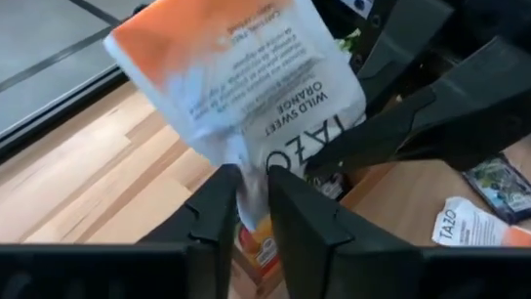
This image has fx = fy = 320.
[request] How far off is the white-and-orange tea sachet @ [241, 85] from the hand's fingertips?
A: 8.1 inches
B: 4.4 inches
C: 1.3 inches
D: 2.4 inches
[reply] C: 1.3 inches
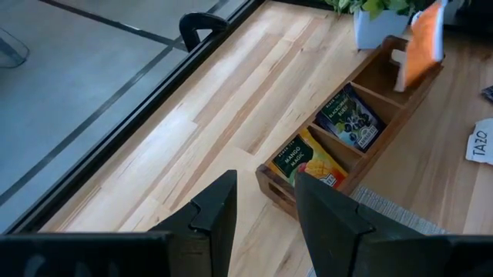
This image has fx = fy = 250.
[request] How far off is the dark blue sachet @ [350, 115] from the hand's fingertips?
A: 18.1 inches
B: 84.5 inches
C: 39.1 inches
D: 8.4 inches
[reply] D: 8.4 inches
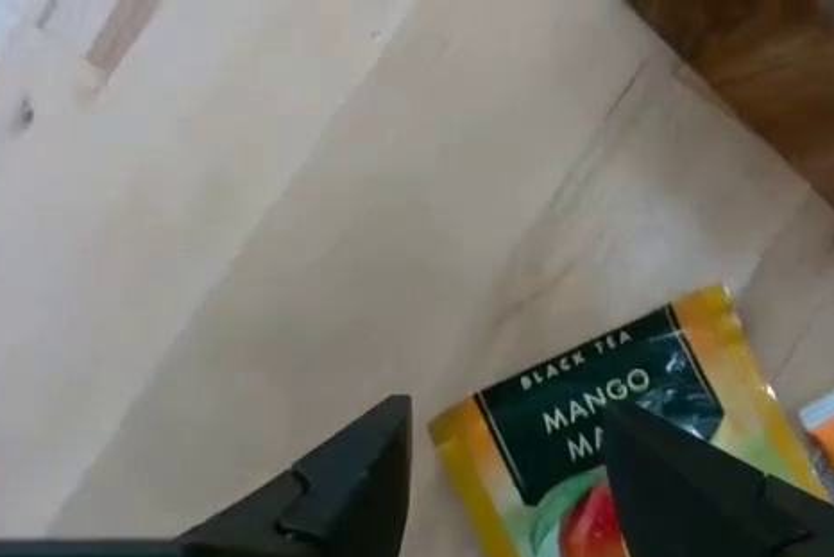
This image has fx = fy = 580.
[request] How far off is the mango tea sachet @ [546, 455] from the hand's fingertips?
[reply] 0.3 inches
